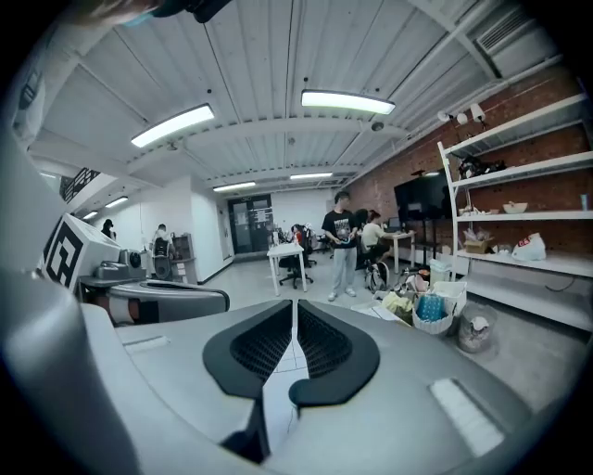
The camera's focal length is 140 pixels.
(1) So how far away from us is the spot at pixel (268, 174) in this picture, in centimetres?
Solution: About 383.5 centimetres.
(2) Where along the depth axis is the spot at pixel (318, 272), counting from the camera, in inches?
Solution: 124.4 inches from the camera.
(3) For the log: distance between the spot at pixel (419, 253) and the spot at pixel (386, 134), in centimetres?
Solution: The distance is about 244.8 centimetres.
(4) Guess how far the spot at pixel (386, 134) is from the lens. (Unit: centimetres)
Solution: Around 207.8 centimetres.
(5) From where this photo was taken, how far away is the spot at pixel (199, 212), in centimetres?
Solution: It's 334.2 centimetres away.
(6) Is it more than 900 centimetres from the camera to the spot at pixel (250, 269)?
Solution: nope
